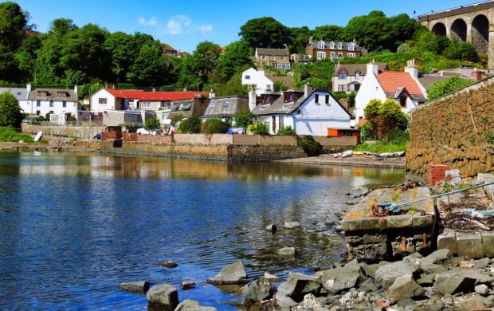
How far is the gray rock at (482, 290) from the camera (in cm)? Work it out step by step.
Edges: (474, 289), (490, 289)
Real size ≈ 26.9 cm
Apparent size = 490 - 474 = 16 px
Focal length ≈ 570 px
Distance = focal length × real size / apparent size = 570 × 26.9 / 16 = 958.3 cm
